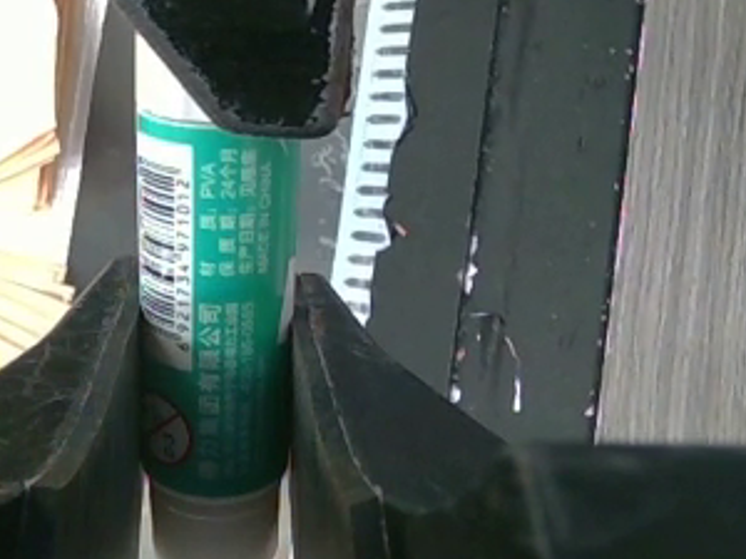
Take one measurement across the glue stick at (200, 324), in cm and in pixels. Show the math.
True size ~ 1.7 cm
Edge pixels: (145, 324), (289, 324)
Apparent size = 289 - 145 = 144 px
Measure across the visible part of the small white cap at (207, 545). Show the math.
True size ~ 1.6 cm
Edge pixels: (155, 545), (277, 545)
Apparent size = 277 - 155 = 122 px
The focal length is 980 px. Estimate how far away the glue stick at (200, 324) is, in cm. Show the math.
Distance = focal length * true size / apparent size = 980 * 1.7 / 144 = 11.6 cm
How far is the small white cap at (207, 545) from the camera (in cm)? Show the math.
Distance = focal length * true size / apparent size = 980 * 1.6 / 122 = 12.9 cm
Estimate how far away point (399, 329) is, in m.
0.43
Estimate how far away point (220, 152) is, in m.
0.11
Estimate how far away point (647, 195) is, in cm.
37.7
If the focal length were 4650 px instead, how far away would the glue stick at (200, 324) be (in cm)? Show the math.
Distance = focal length * true size / apparent size = 4650 * 1.7 / 144 = 54.9 cm
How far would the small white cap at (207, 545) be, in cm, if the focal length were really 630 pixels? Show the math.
Distance = focal length * true size / apparent size = 630 * 1.6 / 122 = 8.3 cm
